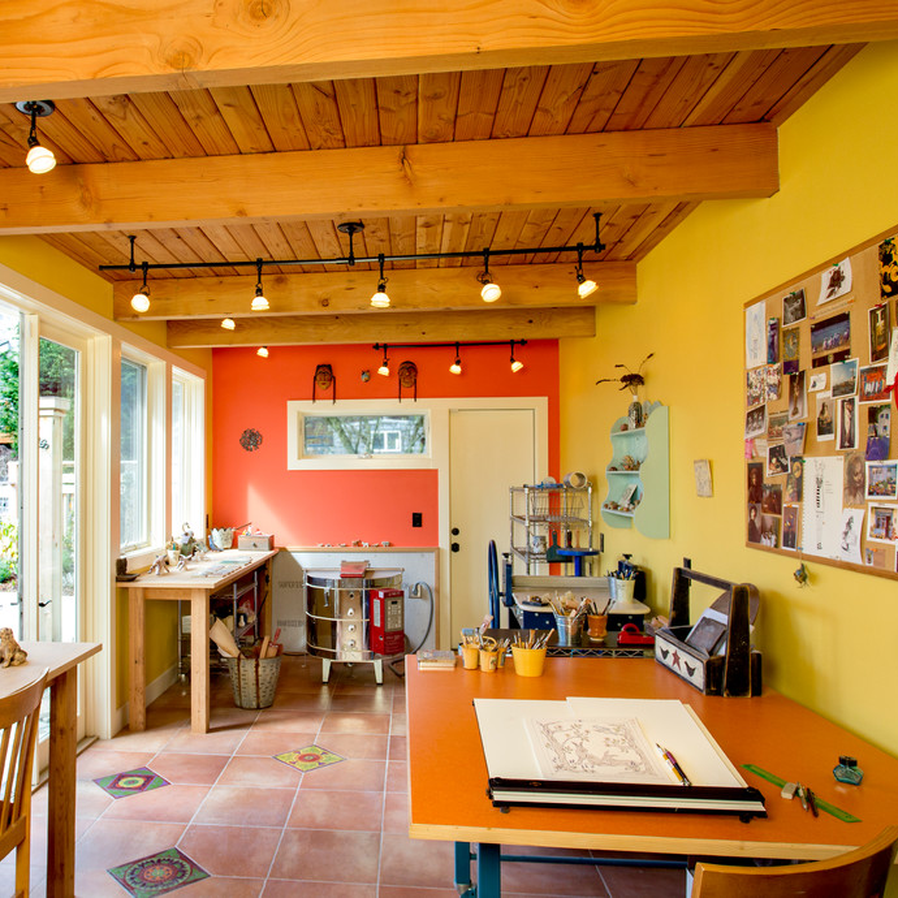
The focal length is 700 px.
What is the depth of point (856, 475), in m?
1.863
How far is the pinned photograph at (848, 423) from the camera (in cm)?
189.7
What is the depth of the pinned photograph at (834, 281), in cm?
196.5
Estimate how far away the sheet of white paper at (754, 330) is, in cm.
241.6
